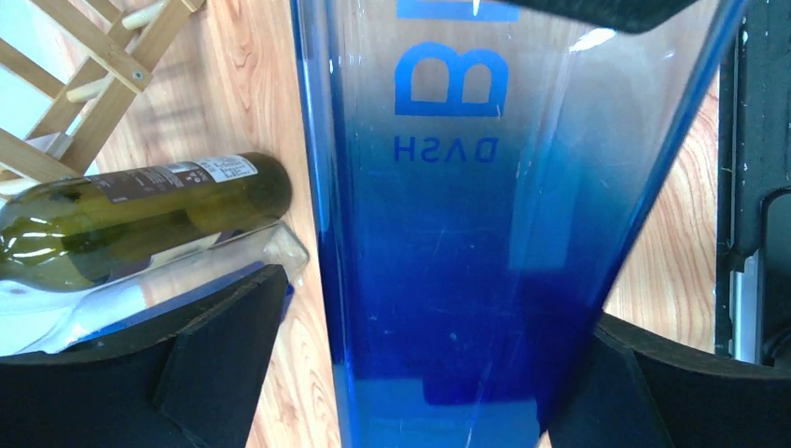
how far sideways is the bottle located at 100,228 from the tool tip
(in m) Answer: left: 0.194 m
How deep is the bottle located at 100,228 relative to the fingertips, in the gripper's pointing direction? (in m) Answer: 0.078 m
